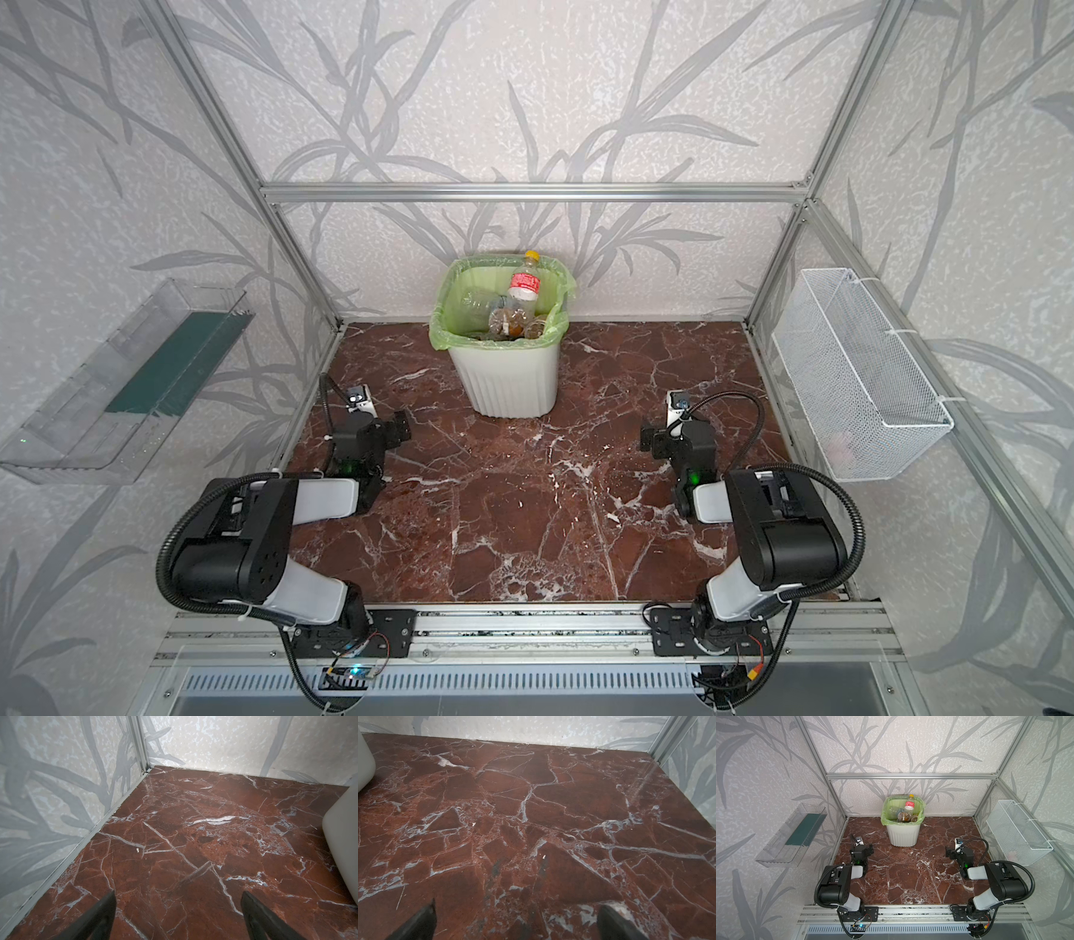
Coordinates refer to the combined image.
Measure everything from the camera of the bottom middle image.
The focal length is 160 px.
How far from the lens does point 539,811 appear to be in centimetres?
24.7

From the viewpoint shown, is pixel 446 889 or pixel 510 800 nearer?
pixel 446 889

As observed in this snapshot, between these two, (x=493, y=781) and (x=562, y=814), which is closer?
(x=562, y=814)

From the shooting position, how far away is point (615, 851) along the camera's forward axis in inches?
8.80

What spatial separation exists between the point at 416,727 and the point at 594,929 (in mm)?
525

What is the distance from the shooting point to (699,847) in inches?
9.74

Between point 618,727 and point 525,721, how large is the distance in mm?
214

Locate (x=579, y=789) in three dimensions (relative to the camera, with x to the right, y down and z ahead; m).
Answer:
(0.070, -0.062, 0.293)

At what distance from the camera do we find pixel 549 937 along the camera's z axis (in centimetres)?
15.5

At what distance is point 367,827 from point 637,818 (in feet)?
1.23

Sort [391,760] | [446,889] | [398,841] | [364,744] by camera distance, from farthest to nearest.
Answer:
[391,760] > [364,744] > [398,841] > [446,889]

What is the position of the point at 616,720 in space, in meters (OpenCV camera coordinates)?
(0.176, -0.228, 0.391)

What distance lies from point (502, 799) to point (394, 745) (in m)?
0.29

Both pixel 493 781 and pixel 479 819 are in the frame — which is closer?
pixel 479 819

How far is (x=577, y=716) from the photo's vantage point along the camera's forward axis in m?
0.38

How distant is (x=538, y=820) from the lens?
0.778ft

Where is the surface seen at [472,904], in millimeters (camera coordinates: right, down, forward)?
(-64, 70, 158)

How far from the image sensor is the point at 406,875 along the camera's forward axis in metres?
0.16

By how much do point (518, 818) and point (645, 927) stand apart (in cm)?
17.2

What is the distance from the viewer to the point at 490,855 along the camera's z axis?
19.2cm

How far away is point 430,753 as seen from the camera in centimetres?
30.5

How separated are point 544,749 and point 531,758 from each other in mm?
47

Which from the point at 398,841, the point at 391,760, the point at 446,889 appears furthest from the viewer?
the point at 391,760
